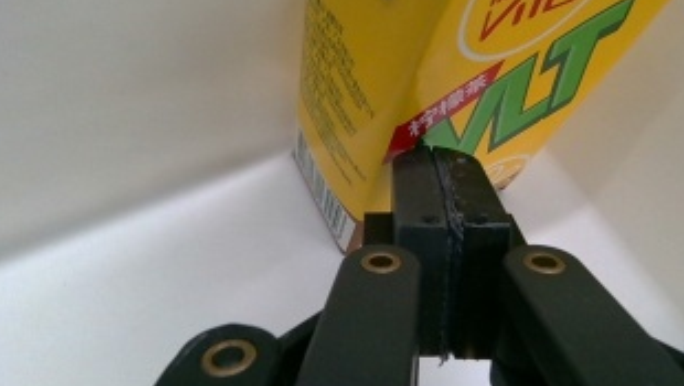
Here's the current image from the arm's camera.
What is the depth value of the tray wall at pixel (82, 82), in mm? 110 millimetres
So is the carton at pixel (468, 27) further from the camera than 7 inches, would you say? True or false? False
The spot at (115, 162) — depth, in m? 0.134 metres
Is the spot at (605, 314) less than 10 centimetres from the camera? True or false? True
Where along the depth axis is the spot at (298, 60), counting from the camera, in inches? 5.4 inches
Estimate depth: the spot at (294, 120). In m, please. 0.155 metres
